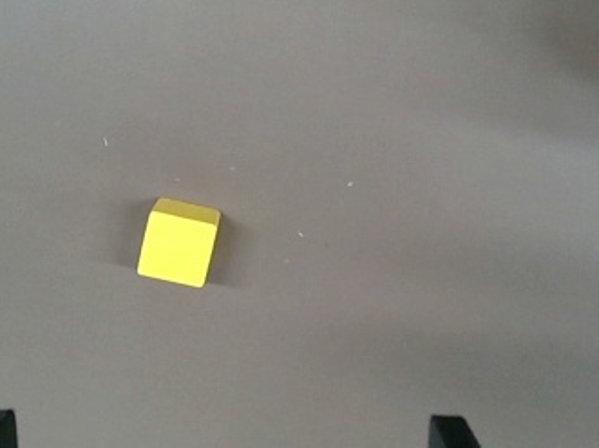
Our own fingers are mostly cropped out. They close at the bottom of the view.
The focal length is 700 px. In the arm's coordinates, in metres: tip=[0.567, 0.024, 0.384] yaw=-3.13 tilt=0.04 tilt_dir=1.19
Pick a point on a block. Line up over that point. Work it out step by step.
Block: pixel (180, 241)
Where the gripper would land: (264, 179)
Error right in the image ≈ -0.060 m
Error up in the image ≈ -0.037 m
Image right, in the arm's axes = (cos(yaw), sin(yaw)) = (cos(-3.13), sin(-3.13)) = (-1.000, -0.012)
Image up, in the arm's axes = (-sin(yaw), cos(yaw)) = (0.012, -1.000)
Move = error right × image right + error up × image up = -0.060 × (-1.000, -0.012) + (-0.037) × (0.012, -1.000) = (0.060, 0.038) m
Goal = tip + move = (0.567, 0.024) + (0.060, 0.038) = (0.627, 0.062) m
Length of the move = √(0.060² + 0.038²) = 0.071 m
Lined up before moving (within 0.02 m)? 0.071 ≥ 0.02, so no
